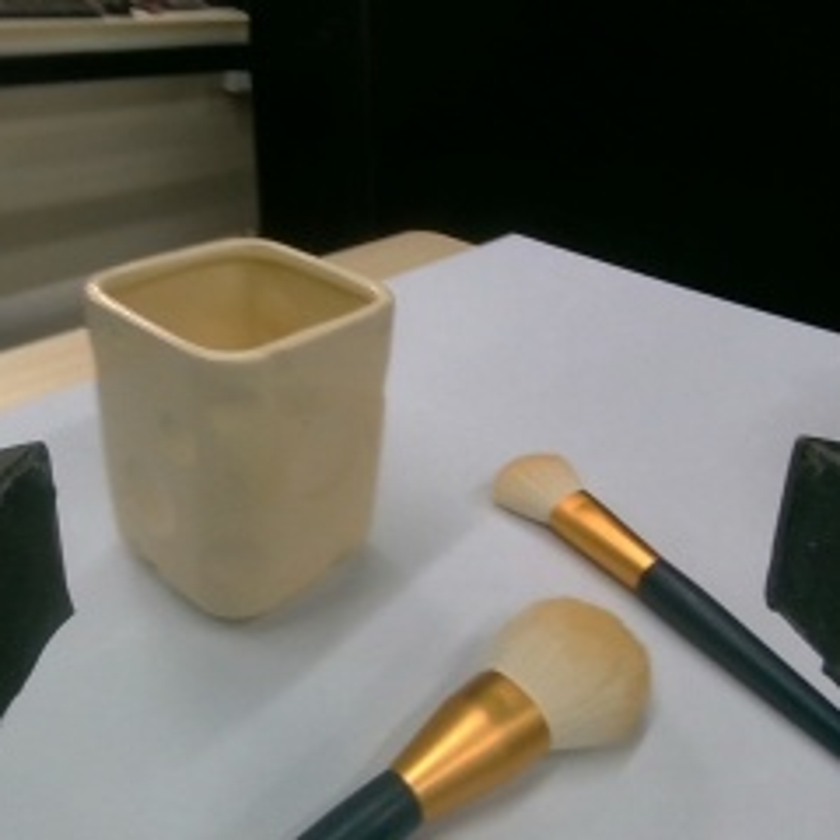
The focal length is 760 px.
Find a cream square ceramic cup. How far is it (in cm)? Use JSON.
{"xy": [239, 327], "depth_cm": 29.8}
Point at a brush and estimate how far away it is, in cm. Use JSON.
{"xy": [558, 698], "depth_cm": 22.1}
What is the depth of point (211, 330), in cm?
29.1
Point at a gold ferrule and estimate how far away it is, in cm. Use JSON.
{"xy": [481, 740], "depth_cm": 21.2}
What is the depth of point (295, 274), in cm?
28.0
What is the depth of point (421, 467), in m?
0.357
